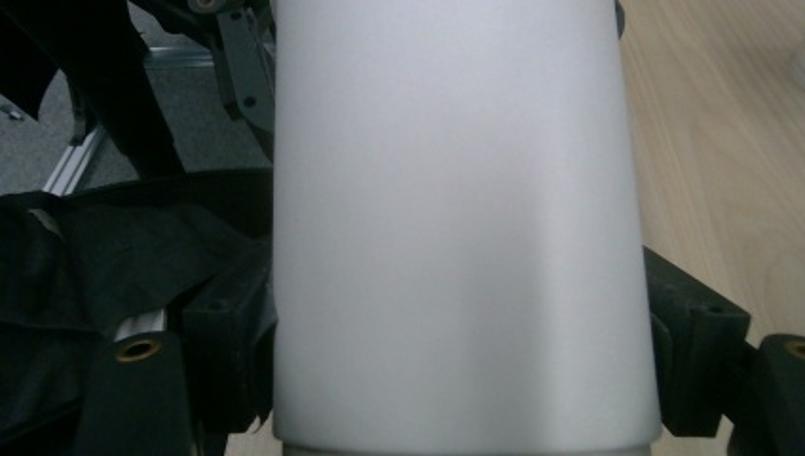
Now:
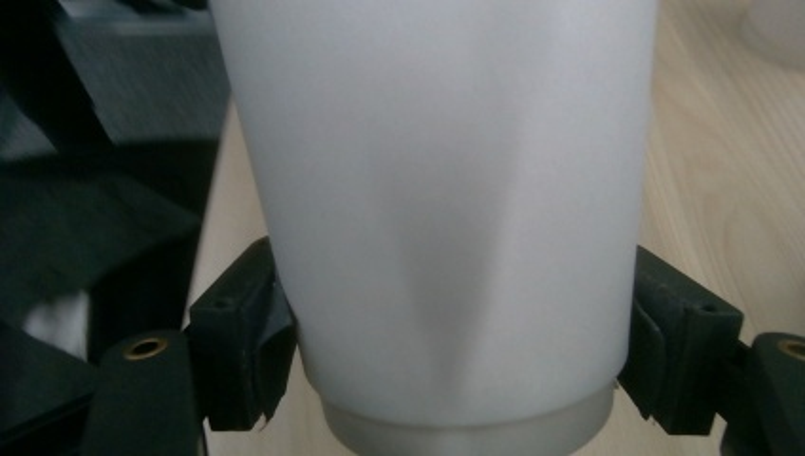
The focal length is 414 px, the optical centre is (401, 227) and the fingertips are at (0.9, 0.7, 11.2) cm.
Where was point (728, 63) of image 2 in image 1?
[776, 105]
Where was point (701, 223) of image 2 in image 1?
[740, 267]
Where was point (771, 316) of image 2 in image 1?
out of view
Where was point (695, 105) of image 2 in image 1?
[739, 149]
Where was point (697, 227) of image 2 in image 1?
[736, 271]
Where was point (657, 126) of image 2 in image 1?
[697, 170]
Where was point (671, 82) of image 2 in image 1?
[713, 126]
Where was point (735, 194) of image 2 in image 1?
[780, 240]
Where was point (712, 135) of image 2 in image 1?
[757, 180]
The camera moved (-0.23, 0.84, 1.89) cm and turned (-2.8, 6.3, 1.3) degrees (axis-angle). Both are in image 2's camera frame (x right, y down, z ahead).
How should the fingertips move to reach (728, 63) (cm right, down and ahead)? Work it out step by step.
Match in image 1: (776, 105)
Lens distortion: small
Without the rotation = (776, 105) rotated by (2.8, -6.3, -1.3) degrees = (702, 87)
Disparity in x = 702 - 728 = -26 px
Pixels from centre = 702 - 401 = 301 px
Depth = (focal length * move right - pixels from centre * move ahead) / disparity = (414 * (-0.23) - 301 * 1.89) / (-26) = (-95.22 - 568.89) / (-26) = -664.11 / (-26) = 25.5 cm
Right of the camera: about 20.3 cm
Down from the camera: about -10.2 cm
From the fingertips = (right, down, depth) - fingertips = (20.3, -10.2, 25.5) - (0.9, 0.7, 11.2) = (19.4, -10.9, 14.3) cm
Between the fingers? no
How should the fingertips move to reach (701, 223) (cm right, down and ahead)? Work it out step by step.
Match in image 1: (740, 267)
Lens distortion: small
Without the rotation = (740, 267) rotated by (2.8, -6.3, -1.3) degrees = (670, 238)
Disparity in x = 670 - 701 = -31 px
Pixels from centre = 670 - 401 = 269 px
Depth = (focal length * move right - pixels from centre * move ahead) / disparity = (414 * (-0.23) - 269 * 1.89) / (-31) = (-95.22 - 508.41) / (-31) = -603.63 / (-31) = 19.5 cm
Right of the camera: about 14.3 cm
Down from the camera: about -0.2 cm
From the fingertips = (right, down, depth) - fingertips = (14.3, -0.2, 19.5) - (0.9, 0.7, 11.2) = (13.4, -0.9, 8.3) cm
Between the fingers? no
